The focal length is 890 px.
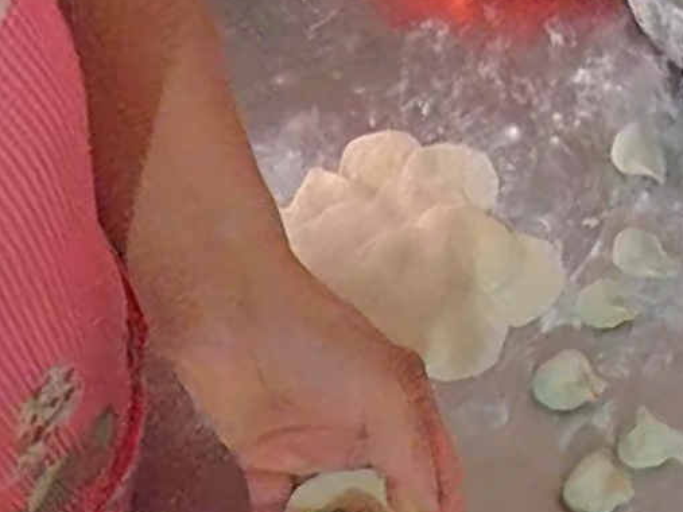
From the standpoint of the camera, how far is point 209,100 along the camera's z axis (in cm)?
34.9

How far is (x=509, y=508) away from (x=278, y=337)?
0.830 ft

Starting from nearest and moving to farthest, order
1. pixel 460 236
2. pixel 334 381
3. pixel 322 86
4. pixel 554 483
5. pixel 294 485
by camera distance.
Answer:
pixel 334 381, pixel 294 485, pixel 554 483, pixel 460 236, pixel 322 86

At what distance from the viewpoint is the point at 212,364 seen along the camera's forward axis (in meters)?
0.329

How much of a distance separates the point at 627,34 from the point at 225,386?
46.6 cm

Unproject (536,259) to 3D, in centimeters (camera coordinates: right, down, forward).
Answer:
(12.6, 0.2, 56.0)

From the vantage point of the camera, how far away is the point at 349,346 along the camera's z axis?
32.1 cm

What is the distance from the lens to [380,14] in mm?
675

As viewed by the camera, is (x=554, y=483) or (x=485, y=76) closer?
(x=554, y=483)

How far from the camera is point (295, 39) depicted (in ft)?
2.171

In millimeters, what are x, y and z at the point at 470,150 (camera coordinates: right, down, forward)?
(88, -71, 600)

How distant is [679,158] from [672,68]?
0.255 feet

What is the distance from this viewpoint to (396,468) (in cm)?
31.9

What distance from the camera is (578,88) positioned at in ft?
2.060

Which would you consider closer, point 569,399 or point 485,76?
point 569,399

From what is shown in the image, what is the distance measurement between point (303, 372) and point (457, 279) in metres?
0.255

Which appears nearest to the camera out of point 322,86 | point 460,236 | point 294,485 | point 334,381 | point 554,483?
point 334,381

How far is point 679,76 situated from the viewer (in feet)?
2.041

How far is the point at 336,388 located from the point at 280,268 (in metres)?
0.048

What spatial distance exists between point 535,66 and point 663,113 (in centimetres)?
9.7

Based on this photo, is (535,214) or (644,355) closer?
(644,355)

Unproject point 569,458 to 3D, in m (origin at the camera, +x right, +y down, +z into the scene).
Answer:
(0.131, 0.117, 0.493)

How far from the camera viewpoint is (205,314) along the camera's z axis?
0.324m
